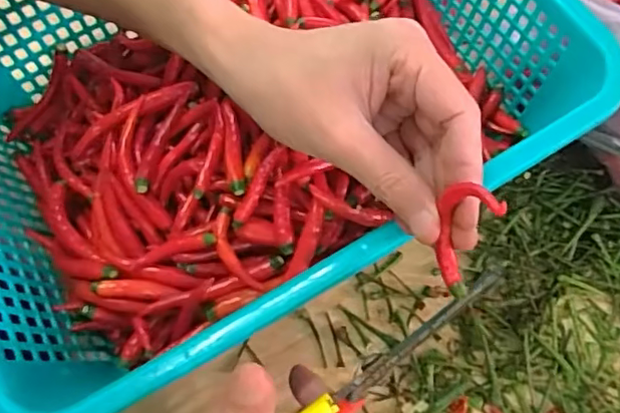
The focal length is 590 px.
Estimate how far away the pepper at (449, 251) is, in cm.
24.6
